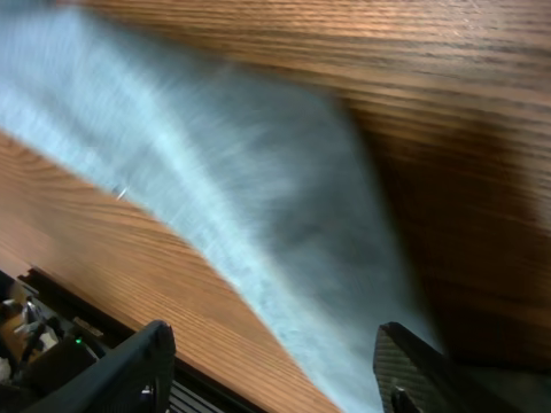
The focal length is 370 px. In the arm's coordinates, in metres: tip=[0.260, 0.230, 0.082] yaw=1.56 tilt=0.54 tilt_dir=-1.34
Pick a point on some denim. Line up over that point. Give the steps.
Denim: at (224, 147)
Where the gripper would land: (379, 190)
Error right in the image ≈ -0.079 m
Error up in the image ≈ 0.006 m
Image right, in the arm's axes = (cos(yaw), sin(yaw)) = (cos(1.56), sin(1.56)) = (0.011, 1.000)
Image up, in the arm's axes = (-sin(yaw), cos(yaw)) = (-1.000, 0.011)
Move = error right × image right + error up × image up = -0.079 × (0.011, 1.000) + 0.006 × (-1.000, 0.011) = (-0.007, -0.079) m
Target = tip + move = (0.260, 0.230) + (-0.007, -0.079) = (0.253, 0.151) m
Distance to move = √((-0.007)² + (-0.079)²) = 0.079 m
Already lined up (within 0.02 m)? 0.079 ≥ 0.02, so no
